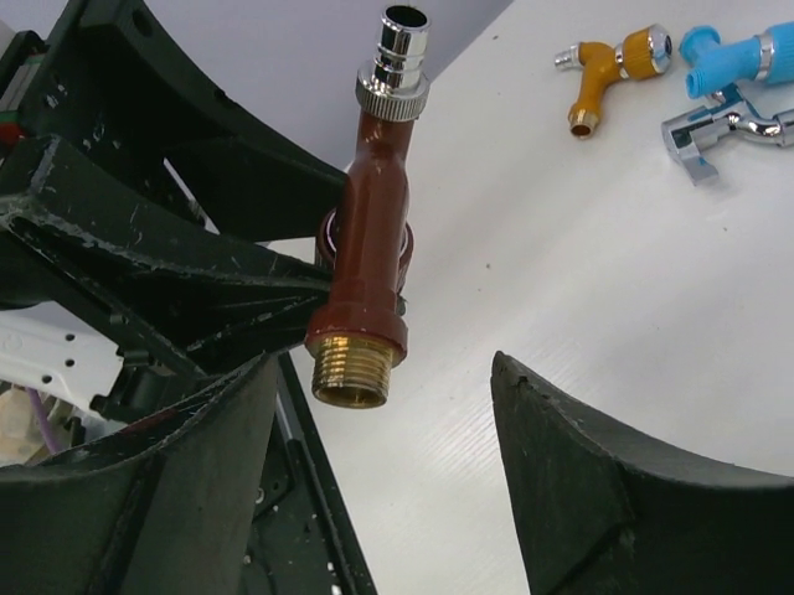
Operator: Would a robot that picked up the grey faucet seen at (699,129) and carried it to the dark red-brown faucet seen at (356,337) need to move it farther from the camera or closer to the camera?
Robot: Closer
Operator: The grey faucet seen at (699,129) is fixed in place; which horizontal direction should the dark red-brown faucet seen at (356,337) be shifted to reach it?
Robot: Right
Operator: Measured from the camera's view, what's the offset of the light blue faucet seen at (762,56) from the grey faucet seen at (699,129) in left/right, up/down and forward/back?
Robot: 3.1 centimeters to the right, then 4.3 centimeters up, then 1.8 centimeters back
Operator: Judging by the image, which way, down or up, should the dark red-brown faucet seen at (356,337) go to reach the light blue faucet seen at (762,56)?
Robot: Up
